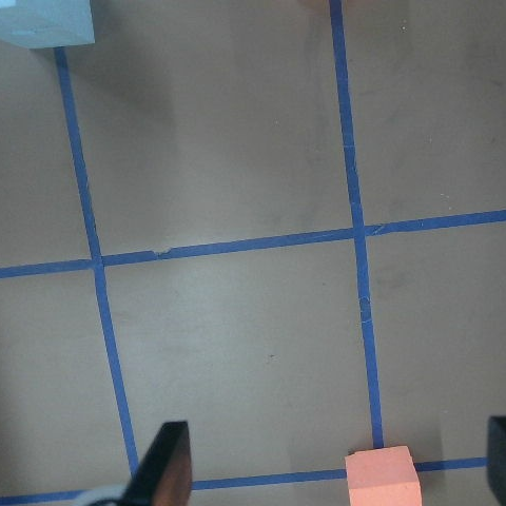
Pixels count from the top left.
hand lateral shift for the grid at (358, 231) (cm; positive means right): +4.1
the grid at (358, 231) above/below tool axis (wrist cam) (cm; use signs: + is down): -4.6
